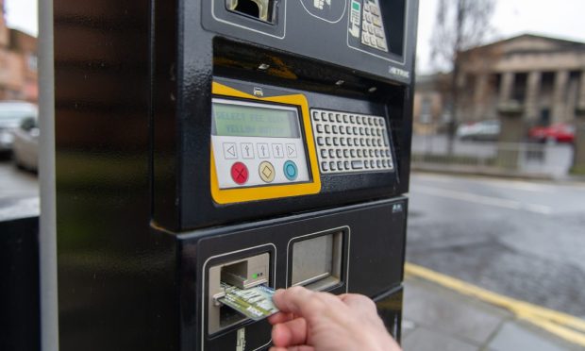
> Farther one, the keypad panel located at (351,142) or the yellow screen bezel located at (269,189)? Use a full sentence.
Seen from the camera, of the keypad panel located at (351,142) and the yellow screen bezel located at (269,189) the further one is the keypad panel.
